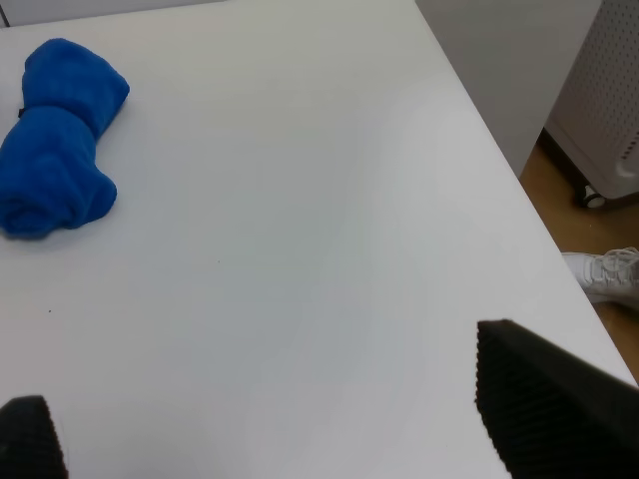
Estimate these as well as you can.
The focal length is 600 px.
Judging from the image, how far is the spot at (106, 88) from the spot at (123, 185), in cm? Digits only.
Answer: 6.1
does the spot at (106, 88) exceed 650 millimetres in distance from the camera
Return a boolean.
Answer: False
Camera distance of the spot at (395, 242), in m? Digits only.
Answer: 0.343
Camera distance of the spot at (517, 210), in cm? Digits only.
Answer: 35.7
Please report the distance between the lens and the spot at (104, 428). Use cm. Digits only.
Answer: 27.6
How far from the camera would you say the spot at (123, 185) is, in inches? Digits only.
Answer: 14.7
